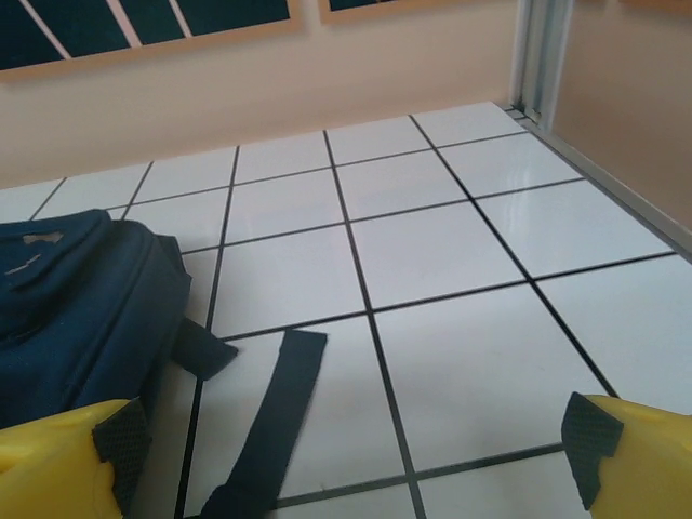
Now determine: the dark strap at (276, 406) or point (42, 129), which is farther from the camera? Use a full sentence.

Comparing the dark strap at (276, 406) with point (42, 129), the object at greater depth is point (42, 129).

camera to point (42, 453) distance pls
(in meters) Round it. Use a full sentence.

Point (42, 453) has a depth from the camera of 0.07 m.

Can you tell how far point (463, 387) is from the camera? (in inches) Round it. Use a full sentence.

From the lens, point (463, 387) is about 8 in away.

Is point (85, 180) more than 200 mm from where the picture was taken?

yes

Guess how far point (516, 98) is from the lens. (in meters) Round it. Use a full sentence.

Measured from the camera, point (516, 98) is 0.52 m away.

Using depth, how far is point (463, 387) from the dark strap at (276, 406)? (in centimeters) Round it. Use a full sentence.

The distance from point (463, 387) to the dark strap at (276, 406) is 9 cm.

